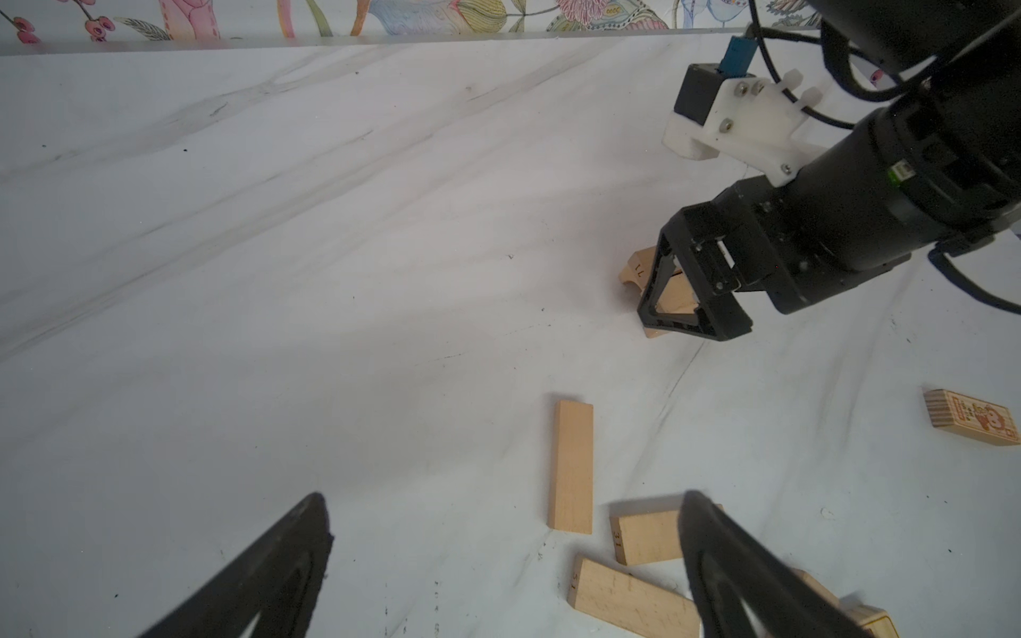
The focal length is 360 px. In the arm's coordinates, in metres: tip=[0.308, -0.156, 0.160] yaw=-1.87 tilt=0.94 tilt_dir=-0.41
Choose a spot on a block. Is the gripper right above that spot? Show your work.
Block: pixel (572, 417)
Spot straight below the gripper: (468, 508)
Error right in the image ≈ 0.070 m
Error up in the image ≈ 0.052 m
Image right, in the arm's axes = (cos(yaw), sin(yaw)) = (cos(-1.87), sin(-1.87)) = (-0.295, -0.956)
Image up, in the arm's axes = (-sin(yaw), cos(yaw)) = (0.956, -0.295)
Move = error right × image right + error up × image up = 0.070 × (-0.295, -0.956) + 0.052 × (0.956, -0.295) = (0.029, -0.082) m
Target = tip + move = (0.308, -0.156) + (0.029, -0.082) = (0.337, -0.238) m
Length of the move = √(0.029² + (-0.082)²) = 0.087 m
Lined up (within 0.02 m)? 0.087 ≥ 0.02, so no
